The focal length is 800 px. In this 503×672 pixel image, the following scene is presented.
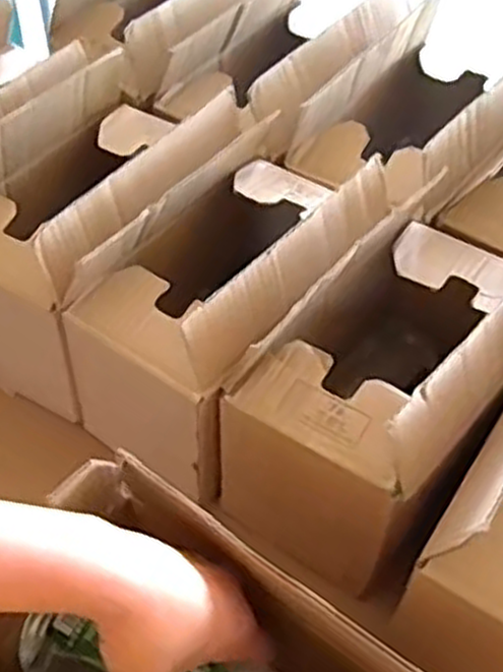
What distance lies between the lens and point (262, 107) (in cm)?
64.6

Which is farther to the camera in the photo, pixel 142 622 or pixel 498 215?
pixel 498 215

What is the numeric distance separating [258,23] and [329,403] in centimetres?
42.1

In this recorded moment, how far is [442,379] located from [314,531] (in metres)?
0.216

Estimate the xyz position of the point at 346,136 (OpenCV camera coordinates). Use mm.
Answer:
(80, -170, 687)

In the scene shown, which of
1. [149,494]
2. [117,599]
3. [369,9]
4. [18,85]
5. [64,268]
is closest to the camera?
[117,599]

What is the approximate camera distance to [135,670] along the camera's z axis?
1.140ft

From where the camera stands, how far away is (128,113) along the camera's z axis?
69.0cm

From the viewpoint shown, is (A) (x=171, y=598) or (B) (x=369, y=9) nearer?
(A) (x=171, y=598)

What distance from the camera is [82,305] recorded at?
56.9 cm

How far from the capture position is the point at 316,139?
0.687 metres

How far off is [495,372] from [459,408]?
0.141ft

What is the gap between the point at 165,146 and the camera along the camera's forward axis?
59.1 cm

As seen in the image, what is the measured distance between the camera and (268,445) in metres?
0.657

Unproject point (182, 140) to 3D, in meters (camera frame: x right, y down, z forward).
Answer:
(-0.053, -0.148, 0.599)

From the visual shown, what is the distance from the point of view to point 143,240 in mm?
600

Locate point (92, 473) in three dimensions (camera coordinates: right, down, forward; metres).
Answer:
(-0.083, 0.071, 0.413)

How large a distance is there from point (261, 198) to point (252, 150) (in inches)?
2.40

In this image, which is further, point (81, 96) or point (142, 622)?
point (81, 96)

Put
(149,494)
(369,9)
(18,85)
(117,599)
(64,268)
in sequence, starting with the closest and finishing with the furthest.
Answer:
(117,599)
(149,494)
(64,268)
(18,85)
(369,9)

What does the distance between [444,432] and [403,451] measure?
39 millimetres

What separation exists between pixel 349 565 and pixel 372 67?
419 millimetres

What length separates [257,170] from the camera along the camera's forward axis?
663 millimetres
